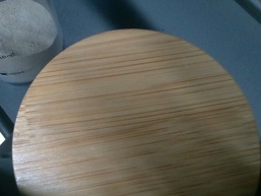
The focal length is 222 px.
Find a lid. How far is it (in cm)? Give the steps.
Position in the image: (135, 132)
Edge pixels: (14, 132), (257, 132)
Span in pixels = 257 - 14 = 243 px
Physical span ≈ 6.3 cm
Distance from the camera = focal length × physical span / span in pixels = 222 × 6.3 / 243 = 5.8 cm
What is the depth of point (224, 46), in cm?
16.0
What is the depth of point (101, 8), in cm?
16.8
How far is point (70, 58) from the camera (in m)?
0.058
